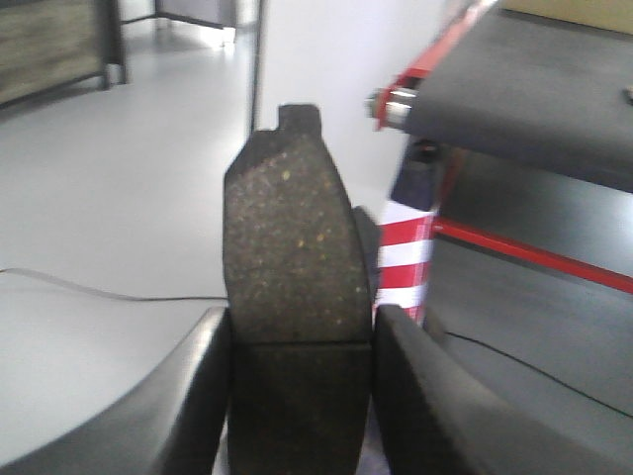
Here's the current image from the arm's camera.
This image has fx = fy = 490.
* **distance camera to the spot at (236, 319):** 119 mm.
* **the spot at (254, 392) camera range:** 113 mm.
* **range the spot at (517, 48) to the spot at (254, 392):** 1375 mm.
* **camera range to the spot at (160, 350):** 1389 mm.
* **camera depth of the spot at (294, 71):** 1577 mm.
* **point-to-point distance the spot at (160, 350)–the spot at (452, 90):** 1031 mm.
* **lens-to-spot at (517, 48) distance:** 1272 mm.
* **the spot at (466, 126) depth from viewpoint:** 937 mm.
